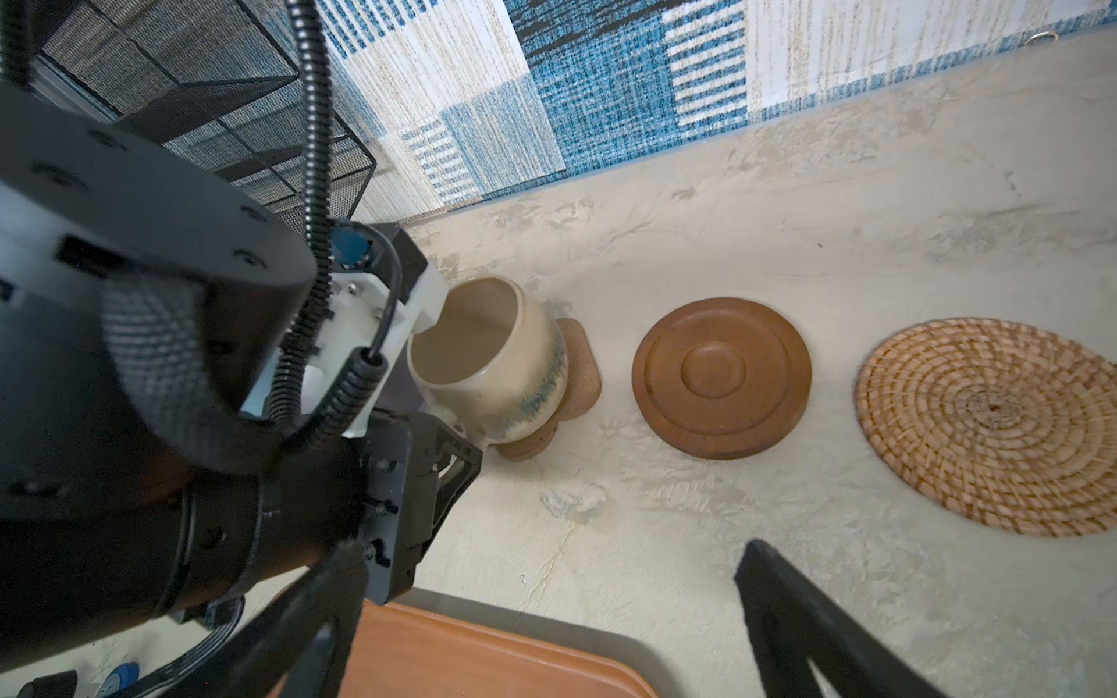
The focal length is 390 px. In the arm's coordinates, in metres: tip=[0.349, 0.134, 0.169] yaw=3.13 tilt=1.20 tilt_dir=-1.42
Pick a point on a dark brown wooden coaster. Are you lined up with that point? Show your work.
Dark brown wooden coaster: pixel (722, 377)
Spot straight below the gripper: (667, 636)
Gap right in the picture ≈ 0.064 m
Gap up in the picture ≈ 0.127 m
Picture right, in the arm's axes = (cos(yaw), sin(yaw)) = (cos(3.13), sin(3.13)) = (-1.000, 0.012)
Picture up, in the arm's axes = (-sin(yaw), cos(yaw)) = (-0.012, -1.000)
Move = gap right × picture right + gap up × picture up = 0.064 × (-1.000, 0.012) + 0.127 × (-0.012, -1.000) = (-0.066, -0.126) m
Target = tip + move = (0.349, 0.134) + (-0.066, -0.126) = (0.283, 0.008) m
Length of the move = √((-0.066)² + (-0.126)²) = 0.142 m
Lined up (within 0.02 m)? 0.142 ≥ 0.02, so no
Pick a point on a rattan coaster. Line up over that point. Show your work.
Rattan coaster: pixel (991, 423)
Spot straight below the gripper: (667, 636)
Gap right in the picture ≈ 0.174 m
Gap up in the picture ≈ 0.071 m
Picture right, in the arm's axes = (cos(yaw), sin(yaw)) = (cos(3.13), sin(3.13)) = (-1.000, 0.012)
Picture up, in the arm's axes = (-sin(yaw), cos(yaw)) = (-0.012, -1.000)
Move = gap right × picture right + gap up × picture up = 0.174 × (-1.000, 0.012) + 0.071 × (-0.012, -1.000) = (-0.175, -0.069) m
Target = tip + move = (0.349, 0.134) + (-0.175, -0.069) = (0.174, 0.065) m
Length of the move = √((-0.175)² + (-0.069)²) = 0.188 m
Lined up to begin with (within 0.02 m)? 0.188 ≥ 0.02, so no
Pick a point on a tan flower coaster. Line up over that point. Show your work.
Tan flower coaster: pixel (580, 368)
Spot straight below the gripper: (667, 636)
Gap right in the picture ≈ -0.032 m
Gap up in the picture ≈ 0.163 m
Picture right, in the arm's axes = (cos(yaw), sin(yaw)) = (cos(3.13), sin(3.13)) = (-1.000, 0.012)
Picture up, in the arm's axes = (-sin(yaw), cos(yaw)) = (-0.012, -1.000)
Move = gap right × picture right + gap up × picture up = -0.032 × (-1.000, 0.012) + 0.163 × (-0.012, -1.000) = (0.030, -0.163) m
Target = tip + move = (0.349, 0.134) + (0.030, -0.163) = (0.379, -0.029) m
Length of the move = √(0.030² + (-0.163)²) = 0.166 m
Lined up to begin with (within 0.02 m)? 0.166 ≥ 0.02, so no
